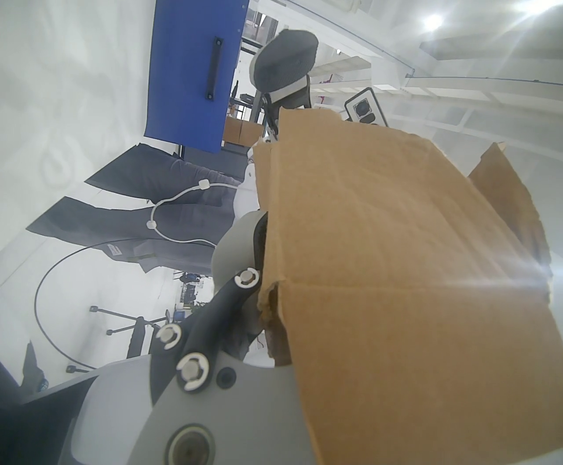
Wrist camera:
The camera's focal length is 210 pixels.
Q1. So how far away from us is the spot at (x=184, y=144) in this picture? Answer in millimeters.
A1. 576 millimeters.

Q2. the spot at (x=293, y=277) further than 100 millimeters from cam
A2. No.

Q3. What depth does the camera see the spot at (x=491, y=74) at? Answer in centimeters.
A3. 365.7 centimeters.

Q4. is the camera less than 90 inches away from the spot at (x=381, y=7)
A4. No.

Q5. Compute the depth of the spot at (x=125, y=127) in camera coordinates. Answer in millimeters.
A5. 375 millimeters.

